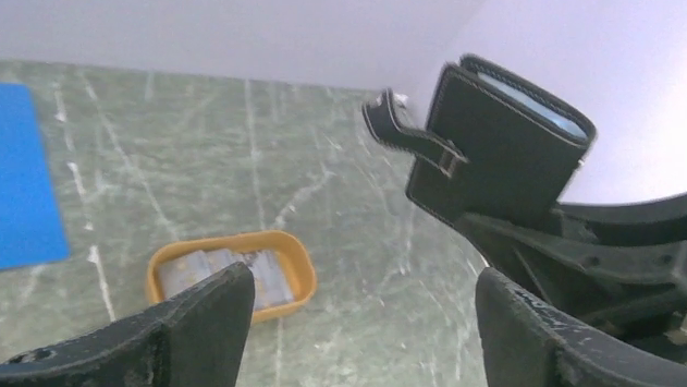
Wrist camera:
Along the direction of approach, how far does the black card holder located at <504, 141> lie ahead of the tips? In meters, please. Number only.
0.094
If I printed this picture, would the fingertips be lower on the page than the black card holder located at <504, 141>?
yes
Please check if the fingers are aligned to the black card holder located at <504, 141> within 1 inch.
no
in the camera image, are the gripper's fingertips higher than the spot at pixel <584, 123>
no
